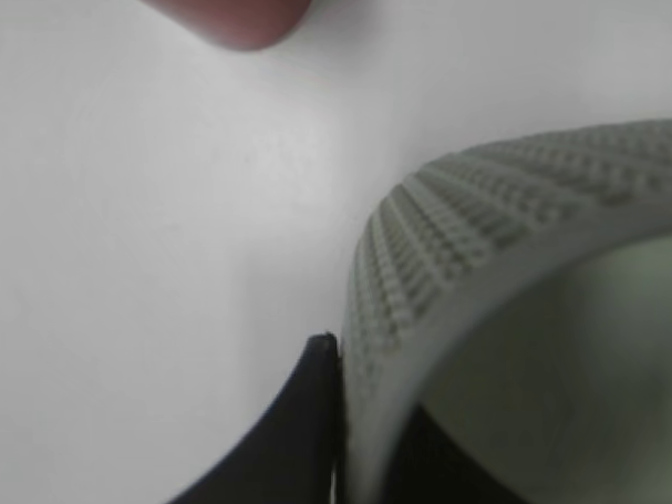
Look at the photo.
What depth does the camera see the surface at (x=34, y=355) at (millimeters)?
Close to 216 millimeters.
Need depth of the surface at (x=330, y=412) from the camera. I need it in millimeters.
Roughly 92 millimeters.
is the surface at (x=235, y=357) closer than 300 millimeters to the camera
Yep
How far back from the lens is the surface at (x=65, y=16) (millimeters)?
Close to 192 millimeters.
Where along the depth axis is the surface at (x=476, y=143), counting from the camera (millimeters)?
Approximately 187 millimeters.
